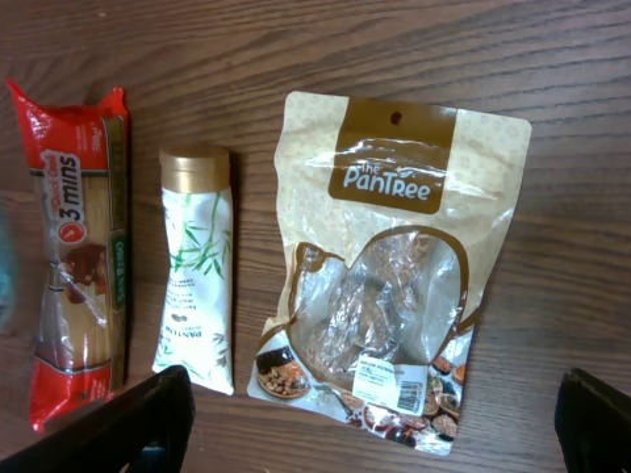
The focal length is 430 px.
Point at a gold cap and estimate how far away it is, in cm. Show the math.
Position in the image: (195, 170)
Edge pixels: (162, 168), (229, 168)
Size in pixels = 229 - 162 = 67 px
True size ≈ 4.5 cm
Depth = focal length · true size / size in pixels = 430 · 4.5 / 67 = 28.9 cm
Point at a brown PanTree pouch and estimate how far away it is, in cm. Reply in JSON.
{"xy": [383, 250], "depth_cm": 27.1}
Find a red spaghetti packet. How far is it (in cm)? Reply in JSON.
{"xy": [76, 250], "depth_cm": 35.0}
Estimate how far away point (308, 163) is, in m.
0.27
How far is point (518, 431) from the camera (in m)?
0.29
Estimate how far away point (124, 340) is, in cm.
41.2
